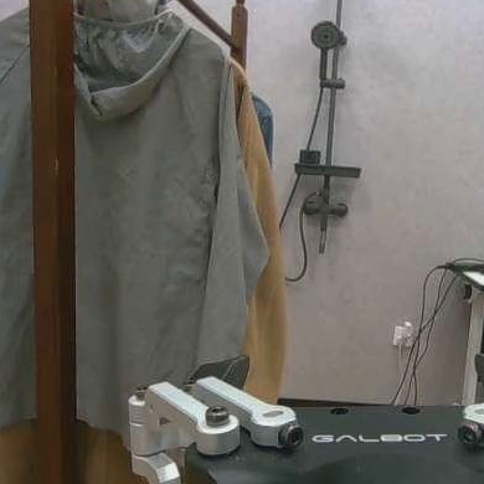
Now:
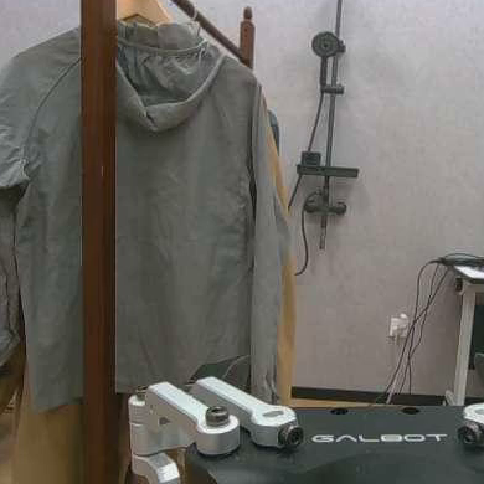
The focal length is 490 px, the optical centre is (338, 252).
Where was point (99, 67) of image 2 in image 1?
[50, 41]
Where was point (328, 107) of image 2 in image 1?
[328, 102]
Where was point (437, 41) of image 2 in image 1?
[444, 33]
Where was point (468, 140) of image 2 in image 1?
[477, 138]
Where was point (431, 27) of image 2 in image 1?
[437, 18]
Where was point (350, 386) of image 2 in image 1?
[352, 398]
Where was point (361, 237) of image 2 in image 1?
[364, 241]
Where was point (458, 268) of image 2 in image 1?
[467, 274]
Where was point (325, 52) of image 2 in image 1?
[325, 44]
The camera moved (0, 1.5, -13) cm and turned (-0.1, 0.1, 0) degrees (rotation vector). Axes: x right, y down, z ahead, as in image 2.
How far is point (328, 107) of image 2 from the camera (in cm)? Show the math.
Same point in image 1: (328, 102)
Lens distortion: small
Corrected for the turn = (328, 102) rotated by (0.1, -0.1, 0) degrees = (327, 101)
Shift in y = 101 − 107 = -6 px, too small to triangulate
Depth ≈ 224.7 cm
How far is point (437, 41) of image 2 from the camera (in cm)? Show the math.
Same point in image 1: (444, 33)
Lens distortion: small
Corrected for the turn = (444, 33) rotated by (0.1, -0.1, 0) degrees = (443, 32)
Shift in y = 32 − 41 = -9 px, too small to triangulate
Depth ≈ 222.2 cm
